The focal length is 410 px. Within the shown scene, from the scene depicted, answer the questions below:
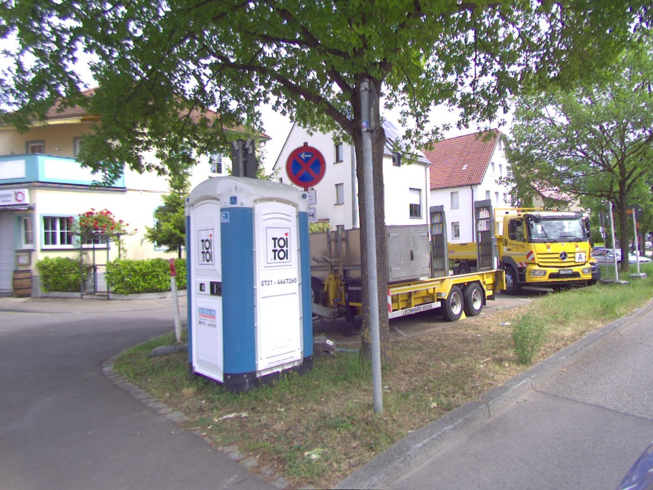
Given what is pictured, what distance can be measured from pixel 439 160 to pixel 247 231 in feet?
138

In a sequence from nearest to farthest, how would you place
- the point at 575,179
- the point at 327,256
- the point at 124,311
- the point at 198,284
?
the point at 198,284, the point at 327,256, the point at 124,311, the point at 575,179

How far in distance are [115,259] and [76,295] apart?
1942mm

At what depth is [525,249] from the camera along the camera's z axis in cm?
1389

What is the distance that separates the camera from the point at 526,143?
1661cm

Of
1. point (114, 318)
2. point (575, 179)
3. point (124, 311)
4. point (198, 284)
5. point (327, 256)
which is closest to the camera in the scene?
point (198, 284)

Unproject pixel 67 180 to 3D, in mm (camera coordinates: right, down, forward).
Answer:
(-9789, -2361, 15709)

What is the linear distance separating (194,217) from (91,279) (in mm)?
13735

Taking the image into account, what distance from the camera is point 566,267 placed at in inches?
491

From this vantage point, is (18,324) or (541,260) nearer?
(18,324)

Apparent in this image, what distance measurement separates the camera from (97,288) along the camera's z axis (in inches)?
645

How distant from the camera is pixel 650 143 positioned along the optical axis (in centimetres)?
1743

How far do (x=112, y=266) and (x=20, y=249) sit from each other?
3.91 metres

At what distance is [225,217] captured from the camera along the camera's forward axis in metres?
4.30

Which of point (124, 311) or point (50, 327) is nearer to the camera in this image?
point (50, 327)

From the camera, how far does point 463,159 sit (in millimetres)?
40702

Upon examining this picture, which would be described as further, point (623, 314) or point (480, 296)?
point (480, 296)

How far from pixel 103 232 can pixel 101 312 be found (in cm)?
318

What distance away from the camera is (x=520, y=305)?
9.70 meters

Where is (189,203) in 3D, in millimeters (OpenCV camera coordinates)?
(-1612, -478, 4831)

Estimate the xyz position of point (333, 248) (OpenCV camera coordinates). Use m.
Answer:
(0.14, 0.05, 8.28)

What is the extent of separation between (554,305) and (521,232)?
512 cm

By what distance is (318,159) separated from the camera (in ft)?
19.1
